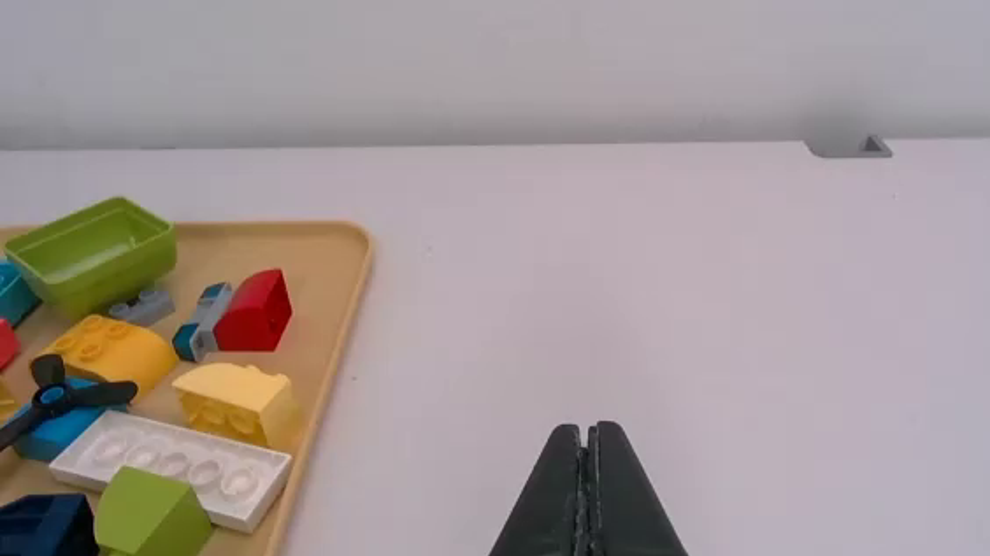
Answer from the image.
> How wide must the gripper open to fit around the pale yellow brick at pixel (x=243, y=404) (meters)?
About 0.032 meters.
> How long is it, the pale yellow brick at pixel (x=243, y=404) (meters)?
About 0.053 meters.
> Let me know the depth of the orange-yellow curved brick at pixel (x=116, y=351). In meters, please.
About 0.334 meters.
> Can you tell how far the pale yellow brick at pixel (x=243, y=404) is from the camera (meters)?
About 0.294 meters.
